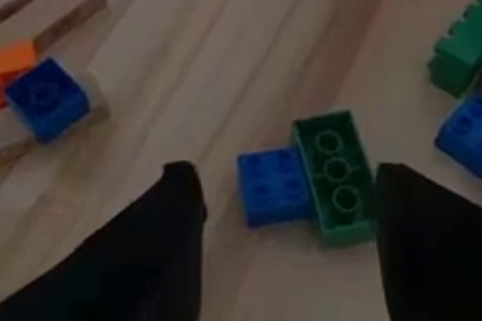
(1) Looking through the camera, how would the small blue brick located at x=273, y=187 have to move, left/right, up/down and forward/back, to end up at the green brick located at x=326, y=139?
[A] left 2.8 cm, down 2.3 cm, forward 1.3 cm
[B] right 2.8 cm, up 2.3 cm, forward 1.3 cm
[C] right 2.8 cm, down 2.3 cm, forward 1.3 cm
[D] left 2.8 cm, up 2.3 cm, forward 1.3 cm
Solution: B
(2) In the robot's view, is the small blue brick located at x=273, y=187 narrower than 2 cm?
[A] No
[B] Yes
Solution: A
